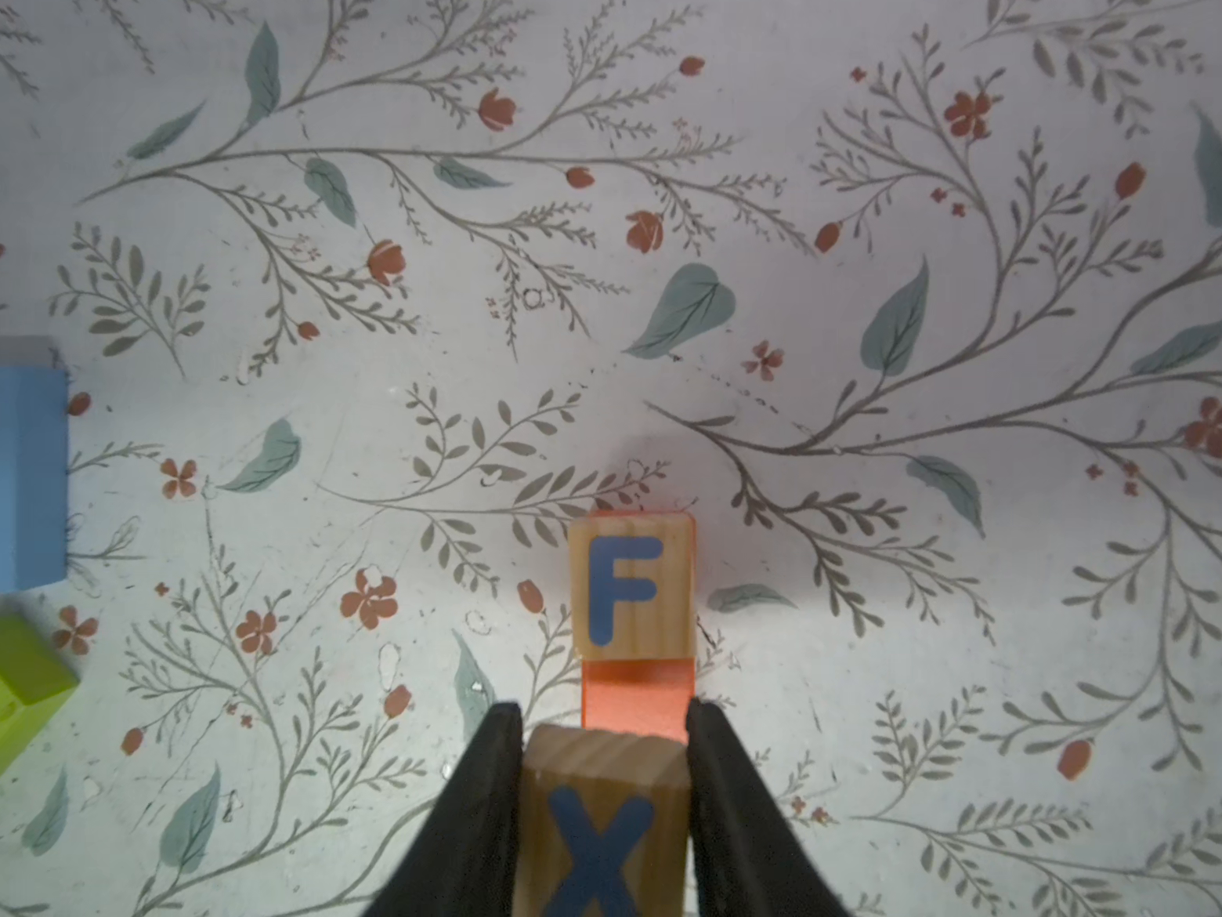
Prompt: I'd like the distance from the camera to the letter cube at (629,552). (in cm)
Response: 12.3 centimetres

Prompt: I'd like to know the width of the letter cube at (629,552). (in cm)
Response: 2.8 centimetres

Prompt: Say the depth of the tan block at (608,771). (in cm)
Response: 8.8 centimetres

